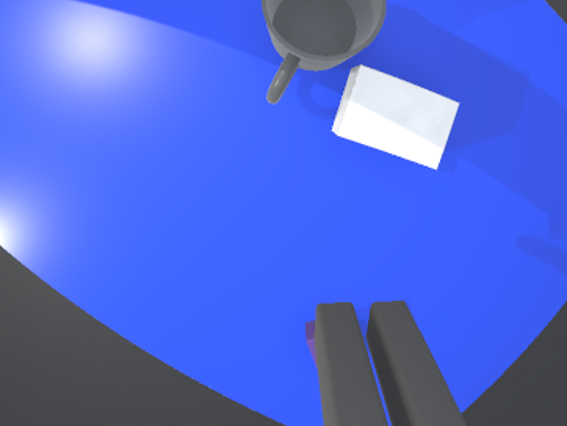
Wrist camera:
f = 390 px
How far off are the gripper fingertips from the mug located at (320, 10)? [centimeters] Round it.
30cm
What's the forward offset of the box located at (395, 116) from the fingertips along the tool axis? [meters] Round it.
0.23m
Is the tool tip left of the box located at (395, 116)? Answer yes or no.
Yes
